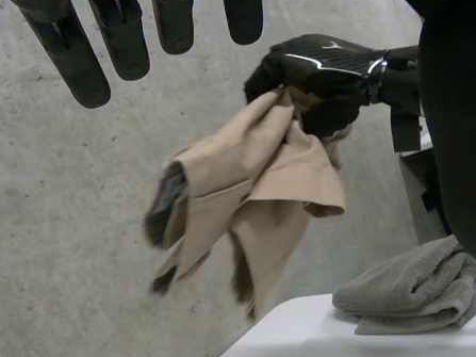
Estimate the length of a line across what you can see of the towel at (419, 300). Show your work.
True size ≈ 10.9 cm
Edges: (400, 255), (432, 330)
Size in pixels = √((432 - 400)² + (330 - 255)²) = 82 px
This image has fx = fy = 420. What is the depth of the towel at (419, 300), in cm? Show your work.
Depth = focal length × true size / size in pixels = 420 × 10.9 / 82 = 55.8 cm
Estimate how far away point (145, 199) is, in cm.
75.2
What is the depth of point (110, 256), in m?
0.676
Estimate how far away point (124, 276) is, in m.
0.686
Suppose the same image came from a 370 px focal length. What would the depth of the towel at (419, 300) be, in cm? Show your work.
Depth = focal length × true size / size in pixels = 370 × 10.9 / 82 = 49.2 cm
